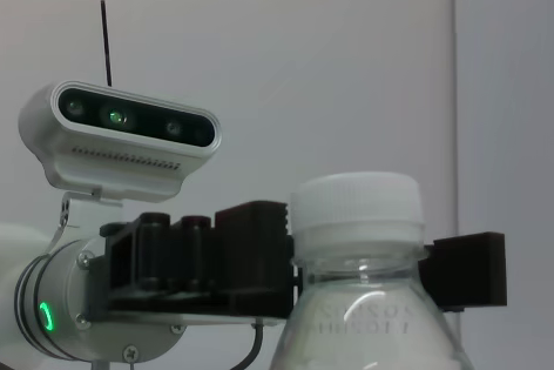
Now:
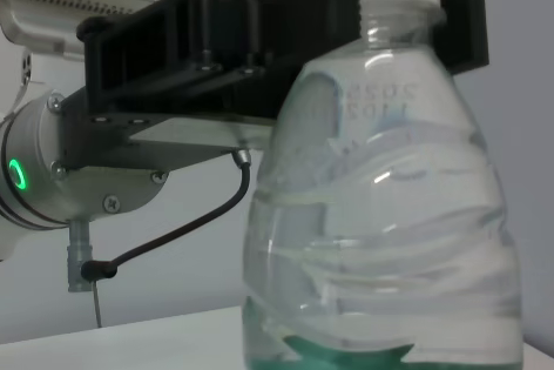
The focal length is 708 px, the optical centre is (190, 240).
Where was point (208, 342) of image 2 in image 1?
out of view
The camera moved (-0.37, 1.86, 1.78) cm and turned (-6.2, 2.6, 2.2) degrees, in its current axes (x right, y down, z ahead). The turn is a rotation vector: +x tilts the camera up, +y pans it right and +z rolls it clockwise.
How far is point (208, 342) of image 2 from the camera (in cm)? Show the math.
In image 1: out of view, so can't triangulate
Depth ≈ 66.9 cm
